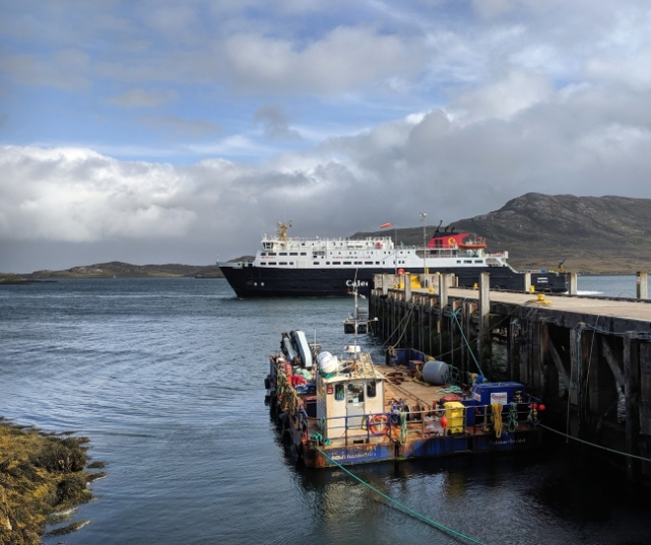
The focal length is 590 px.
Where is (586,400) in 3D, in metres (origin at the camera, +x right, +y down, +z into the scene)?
(7.24, 3.54, 16.47)

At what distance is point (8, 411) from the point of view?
25672 mm

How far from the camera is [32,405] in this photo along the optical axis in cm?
2689

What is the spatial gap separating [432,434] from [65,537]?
9750 mm

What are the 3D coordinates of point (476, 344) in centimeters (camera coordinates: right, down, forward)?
(632, 299, 2480)

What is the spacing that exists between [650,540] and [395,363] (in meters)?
16.8

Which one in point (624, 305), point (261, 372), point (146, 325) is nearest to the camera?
point (624, 305)

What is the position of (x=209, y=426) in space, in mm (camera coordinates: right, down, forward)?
(-4447, 5886, 22781)

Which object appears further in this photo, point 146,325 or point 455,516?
point 146,325

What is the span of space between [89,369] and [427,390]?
76.0 feet

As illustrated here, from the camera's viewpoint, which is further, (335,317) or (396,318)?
(335,317)

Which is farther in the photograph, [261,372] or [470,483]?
[261,372]

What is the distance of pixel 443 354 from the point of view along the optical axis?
27891 millimetres

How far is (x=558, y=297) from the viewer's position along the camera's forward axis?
28469 mm

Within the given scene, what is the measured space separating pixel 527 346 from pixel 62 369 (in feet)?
92.9

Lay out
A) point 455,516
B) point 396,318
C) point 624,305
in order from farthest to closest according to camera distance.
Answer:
1. point 396,318
2. point 624,305
3. point 455,516

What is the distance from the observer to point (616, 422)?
16.0 metres

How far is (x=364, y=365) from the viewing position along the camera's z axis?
57.5 ft

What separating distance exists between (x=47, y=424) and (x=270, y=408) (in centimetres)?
877

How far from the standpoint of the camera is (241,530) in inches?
543

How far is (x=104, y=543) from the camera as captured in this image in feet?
43.2

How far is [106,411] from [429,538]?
17123 millimetres

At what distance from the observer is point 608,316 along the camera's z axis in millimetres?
15805
